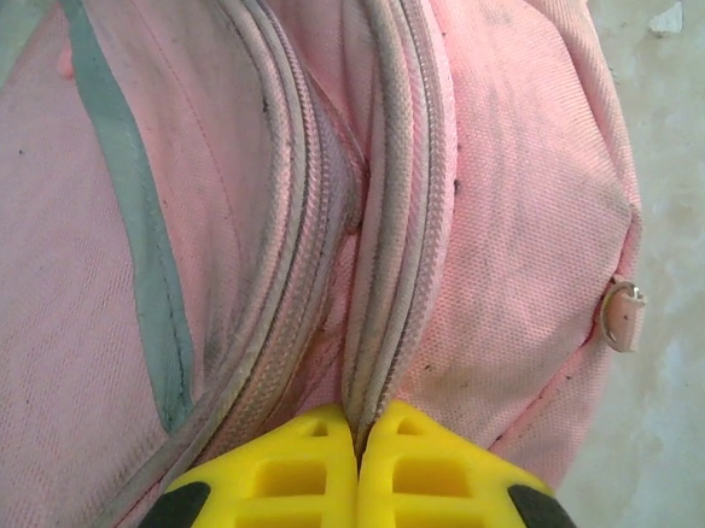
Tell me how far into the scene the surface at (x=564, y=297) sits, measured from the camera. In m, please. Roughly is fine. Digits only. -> 0.10
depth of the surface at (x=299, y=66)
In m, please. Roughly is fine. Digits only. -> 0.09
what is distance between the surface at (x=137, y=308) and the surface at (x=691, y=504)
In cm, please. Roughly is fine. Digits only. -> 18
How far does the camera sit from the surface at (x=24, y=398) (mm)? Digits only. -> 112
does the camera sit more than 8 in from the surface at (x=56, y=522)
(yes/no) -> no
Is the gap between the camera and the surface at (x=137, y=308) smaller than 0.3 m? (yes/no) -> yes
